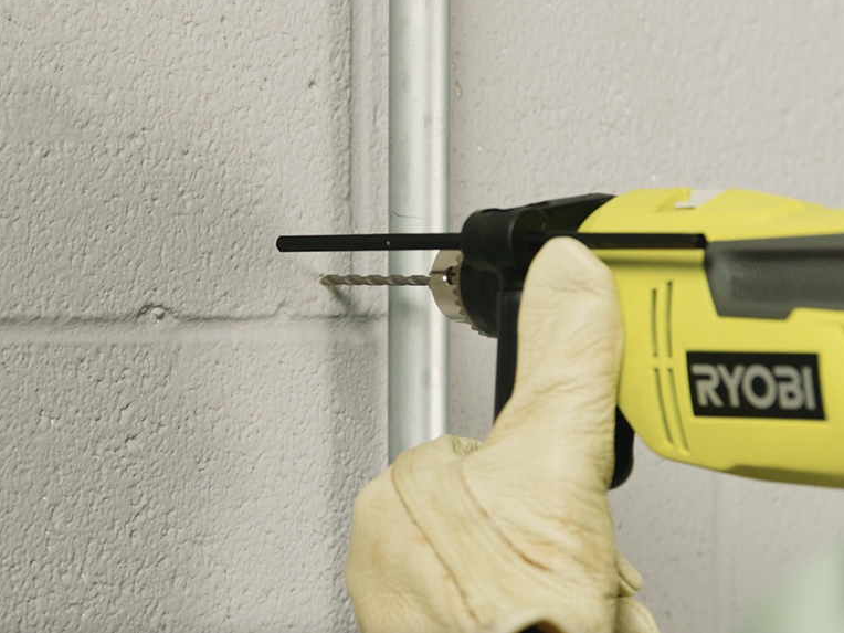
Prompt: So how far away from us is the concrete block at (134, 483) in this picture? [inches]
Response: 21.9 in

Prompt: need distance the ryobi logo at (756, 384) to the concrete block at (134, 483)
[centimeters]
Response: 25.6 cm

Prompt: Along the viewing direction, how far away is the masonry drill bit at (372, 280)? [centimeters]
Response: 55.7 cm

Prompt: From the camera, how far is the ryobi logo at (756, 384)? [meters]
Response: 0.408 m

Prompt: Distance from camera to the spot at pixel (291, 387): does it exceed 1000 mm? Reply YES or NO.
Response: NO

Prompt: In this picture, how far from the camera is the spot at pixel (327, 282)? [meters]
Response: 0.589 m

